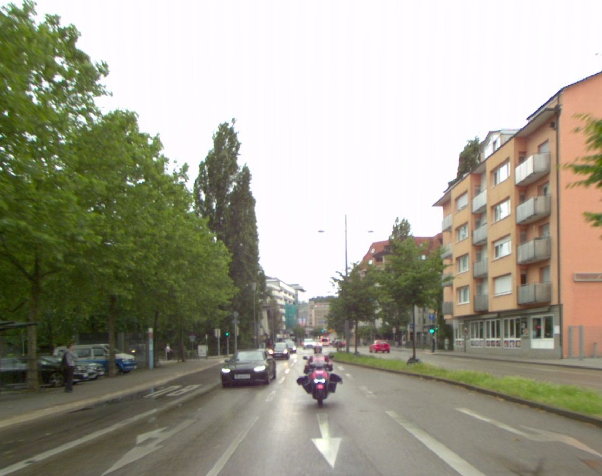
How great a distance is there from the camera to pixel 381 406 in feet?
38.1

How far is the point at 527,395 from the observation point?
11.0 metres

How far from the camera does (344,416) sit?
33.9ft

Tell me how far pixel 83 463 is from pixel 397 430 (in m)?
5.39

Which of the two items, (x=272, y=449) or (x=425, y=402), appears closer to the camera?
(x=272, y=449)

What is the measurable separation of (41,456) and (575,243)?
33245 mm

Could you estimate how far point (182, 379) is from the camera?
24.3m

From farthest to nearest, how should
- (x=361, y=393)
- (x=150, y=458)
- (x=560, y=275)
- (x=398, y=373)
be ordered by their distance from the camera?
(x=560, y=275) → (x=398, y=373) → (x=361, y=393) → (x=150, y=458)

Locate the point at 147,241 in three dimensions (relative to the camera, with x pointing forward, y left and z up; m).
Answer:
(18.87, 5.92, -0.23)

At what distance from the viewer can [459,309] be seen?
45559mm

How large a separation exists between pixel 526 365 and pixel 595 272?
8.99m

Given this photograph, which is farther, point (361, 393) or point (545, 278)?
point (545, 278)

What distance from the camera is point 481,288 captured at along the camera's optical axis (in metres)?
43.1

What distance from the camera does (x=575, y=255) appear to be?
31.7 metres

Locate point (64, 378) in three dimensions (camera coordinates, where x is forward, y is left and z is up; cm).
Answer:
(1768, 910, -534)

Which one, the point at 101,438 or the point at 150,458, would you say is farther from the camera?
the point at 101,438

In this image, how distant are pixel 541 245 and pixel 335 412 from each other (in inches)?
1065

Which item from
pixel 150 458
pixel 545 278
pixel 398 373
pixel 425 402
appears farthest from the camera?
pixel 545 278

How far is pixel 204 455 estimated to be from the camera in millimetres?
7098

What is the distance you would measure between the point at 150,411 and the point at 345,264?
28078 millimetres

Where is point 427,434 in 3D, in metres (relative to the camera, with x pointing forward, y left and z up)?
(7.88, -2.23, -3.40)

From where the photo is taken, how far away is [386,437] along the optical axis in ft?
25.2

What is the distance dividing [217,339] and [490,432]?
54.2 meters
